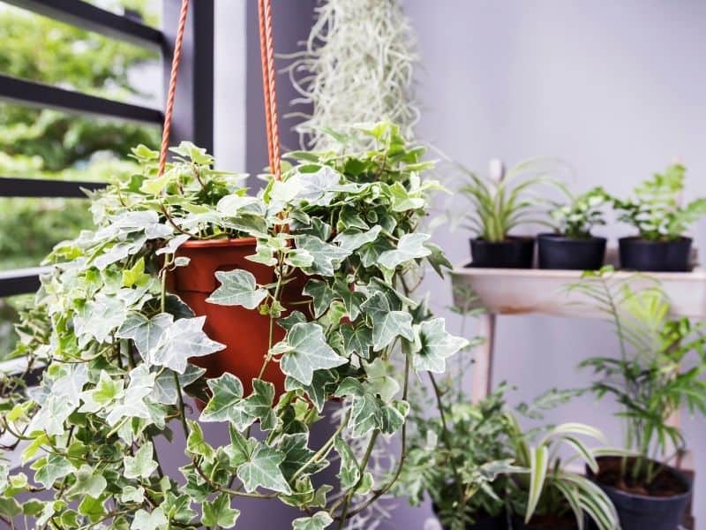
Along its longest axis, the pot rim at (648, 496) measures 0.15 m.
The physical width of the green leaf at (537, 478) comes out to 0.02 m.
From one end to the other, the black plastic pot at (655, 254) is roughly 0.10 m.
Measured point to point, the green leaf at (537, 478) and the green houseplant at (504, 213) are 0.41 m apart.
